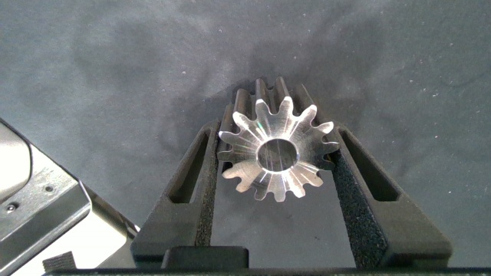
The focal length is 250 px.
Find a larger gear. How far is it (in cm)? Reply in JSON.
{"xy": [277, 153], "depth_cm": 10.5}
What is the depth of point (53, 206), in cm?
27.0
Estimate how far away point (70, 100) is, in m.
0.145
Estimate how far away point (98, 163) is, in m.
0.169
